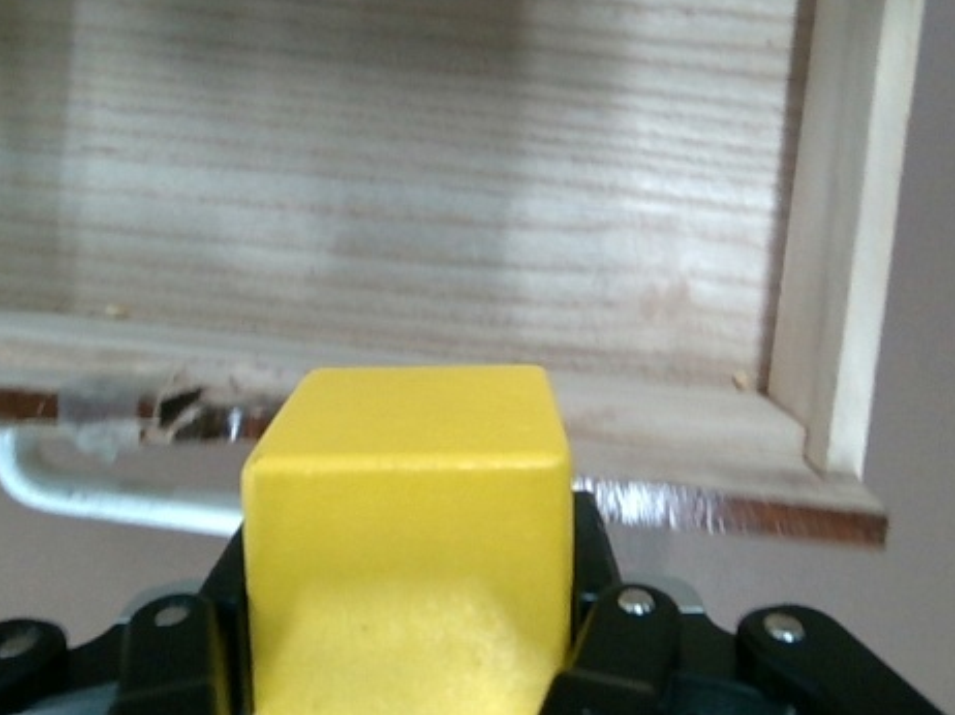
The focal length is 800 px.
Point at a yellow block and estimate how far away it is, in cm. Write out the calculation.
Pixel: (410, 490)
Edges: (248, 554), (572, 548)
Size in pixels = √((572 − 248)² + (554 − 548)²) = 324 px
True size ≈ 5.0 cm
Distance = focal length × true size / size in pixels = 800 × 5.0 / 324 = 12.3 cm
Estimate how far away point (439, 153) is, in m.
0.257
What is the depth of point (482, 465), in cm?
12.3
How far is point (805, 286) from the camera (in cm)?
23.2
